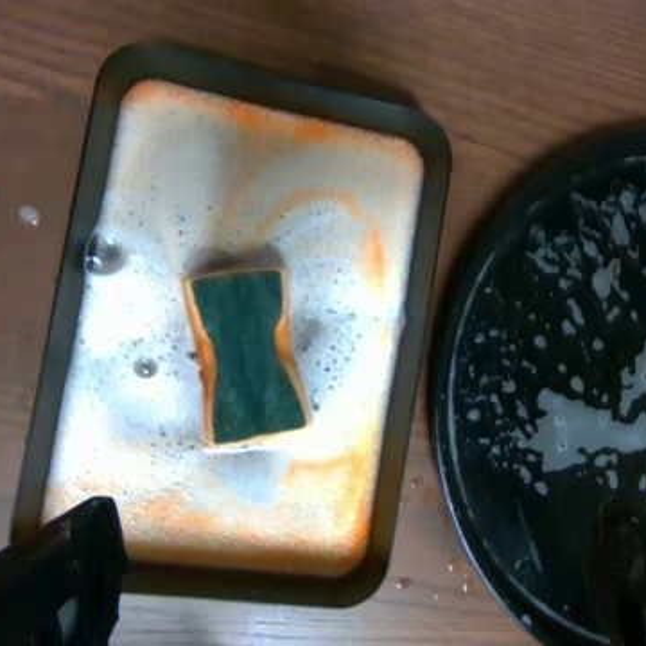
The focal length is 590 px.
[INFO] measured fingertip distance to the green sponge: 21.6 centimetres
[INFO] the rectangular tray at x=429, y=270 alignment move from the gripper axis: right by 4.5 centimetres / down by 5.2 centimetres
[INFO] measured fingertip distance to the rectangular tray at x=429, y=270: 26.6 centimetres
